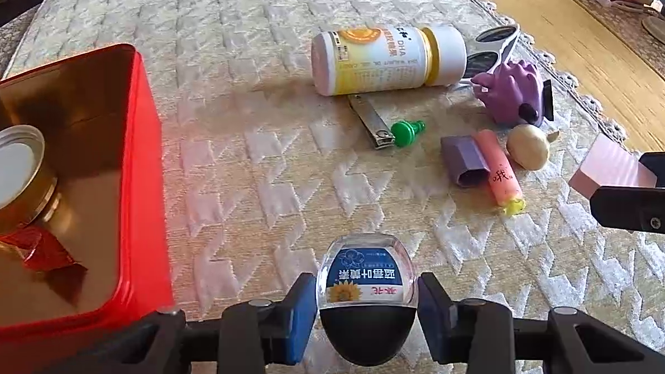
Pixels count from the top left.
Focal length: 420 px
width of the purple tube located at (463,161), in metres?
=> 0.024
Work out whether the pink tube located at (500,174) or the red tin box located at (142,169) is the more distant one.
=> pink tube
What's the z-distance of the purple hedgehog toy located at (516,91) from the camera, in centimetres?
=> 25.4
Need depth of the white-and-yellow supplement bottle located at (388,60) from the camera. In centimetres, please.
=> 26.9
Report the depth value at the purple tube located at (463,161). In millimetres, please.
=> 242
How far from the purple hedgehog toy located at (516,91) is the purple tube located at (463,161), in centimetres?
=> 6.2
